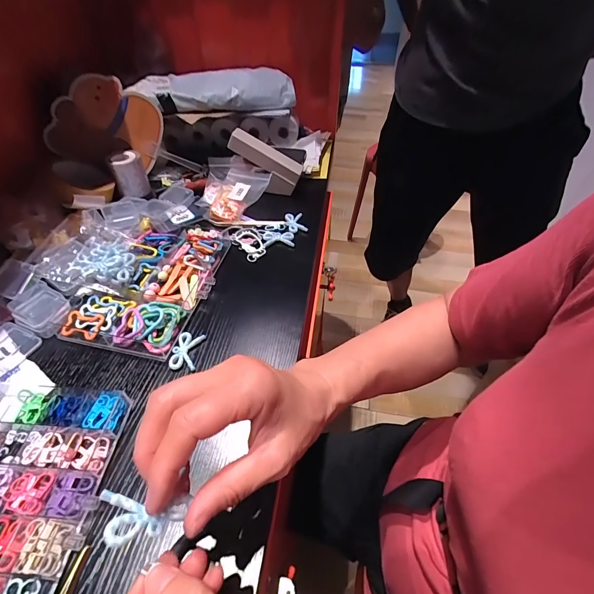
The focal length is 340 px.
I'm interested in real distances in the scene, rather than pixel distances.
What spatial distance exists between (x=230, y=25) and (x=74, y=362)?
2.113ft

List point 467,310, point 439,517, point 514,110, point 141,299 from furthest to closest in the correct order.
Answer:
point 514,110
point 141,299
point 439,517
point 467,310

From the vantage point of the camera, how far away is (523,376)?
10.04 inches

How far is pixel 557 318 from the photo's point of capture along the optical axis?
238mm

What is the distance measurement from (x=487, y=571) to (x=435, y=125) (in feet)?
2.307

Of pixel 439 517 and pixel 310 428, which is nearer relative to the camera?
pixel 310 428

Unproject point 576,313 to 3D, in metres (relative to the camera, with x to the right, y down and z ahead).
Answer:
(0.180, 0.011, 0.220)

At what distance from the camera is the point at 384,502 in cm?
41.1

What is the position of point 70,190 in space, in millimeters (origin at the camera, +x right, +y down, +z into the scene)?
(-332, -157, 500)

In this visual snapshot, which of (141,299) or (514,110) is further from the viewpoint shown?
(514,110)

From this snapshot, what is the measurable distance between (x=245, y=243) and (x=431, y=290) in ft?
3.739

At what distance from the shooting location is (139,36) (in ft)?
2.109

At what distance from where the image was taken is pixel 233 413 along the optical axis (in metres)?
0.194

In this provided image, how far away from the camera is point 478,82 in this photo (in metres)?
0.579

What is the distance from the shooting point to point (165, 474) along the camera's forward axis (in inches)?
7.06

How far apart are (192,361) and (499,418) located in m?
0.291

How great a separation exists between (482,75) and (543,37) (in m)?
0.111

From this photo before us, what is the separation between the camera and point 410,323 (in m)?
0.354

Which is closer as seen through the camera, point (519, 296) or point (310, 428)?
point (310, 428)

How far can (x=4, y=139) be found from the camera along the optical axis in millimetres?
498

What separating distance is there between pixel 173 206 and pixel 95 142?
0.169 meters

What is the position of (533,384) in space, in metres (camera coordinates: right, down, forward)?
(0.167, 0.062, 0.241)

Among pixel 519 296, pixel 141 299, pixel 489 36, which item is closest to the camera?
pixel 519 296
